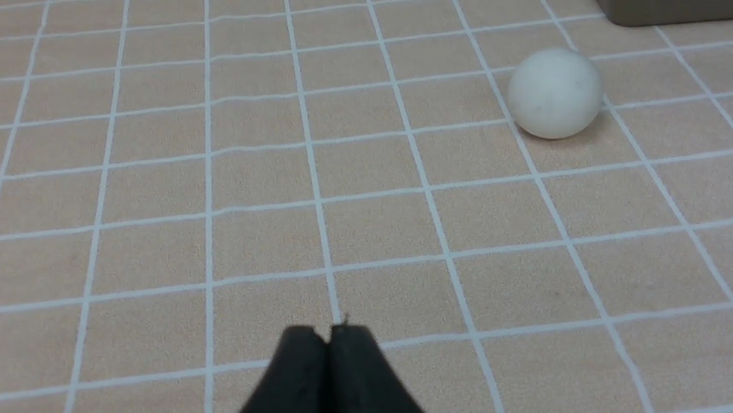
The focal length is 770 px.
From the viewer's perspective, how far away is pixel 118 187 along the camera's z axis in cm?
33.8

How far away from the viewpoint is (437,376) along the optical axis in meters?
0.271

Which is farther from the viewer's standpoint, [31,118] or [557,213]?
[31,118]

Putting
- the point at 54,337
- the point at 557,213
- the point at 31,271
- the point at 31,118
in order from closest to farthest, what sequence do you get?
the point at 54,337 → the point at 31,271 → the point at 557,213 → the point at 31,118

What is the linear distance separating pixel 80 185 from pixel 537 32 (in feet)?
0.837

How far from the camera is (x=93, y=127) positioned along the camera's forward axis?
0.367m

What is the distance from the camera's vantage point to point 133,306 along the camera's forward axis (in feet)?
0.953

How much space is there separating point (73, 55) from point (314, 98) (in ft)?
0.459

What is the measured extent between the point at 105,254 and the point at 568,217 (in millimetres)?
192

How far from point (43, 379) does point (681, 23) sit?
0.366 meters

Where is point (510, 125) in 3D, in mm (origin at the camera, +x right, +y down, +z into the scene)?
(69, -39, 372)

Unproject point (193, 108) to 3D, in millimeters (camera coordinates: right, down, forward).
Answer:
(-86, -49, 379)

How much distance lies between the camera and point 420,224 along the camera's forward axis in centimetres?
32.4

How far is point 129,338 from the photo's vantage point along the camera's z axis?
280mm

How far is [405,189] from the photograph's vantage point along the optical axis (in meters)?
0.339

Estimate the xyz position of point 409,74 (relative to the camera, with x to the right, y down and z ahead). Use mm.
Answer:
(22, -69, 402)

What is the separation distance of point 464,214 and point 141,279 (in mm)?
136

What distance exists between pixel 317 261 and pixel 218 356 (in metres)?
0.057

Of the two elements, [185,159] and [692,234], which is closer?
[692,234]

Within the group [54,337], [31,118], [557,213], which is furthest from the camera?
[31,118]

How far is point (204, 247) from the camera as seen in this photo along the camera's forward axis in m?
0.313

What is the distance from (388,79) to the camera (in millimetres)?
398

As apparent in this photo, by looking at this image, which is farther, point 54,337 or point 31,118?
point 31,118
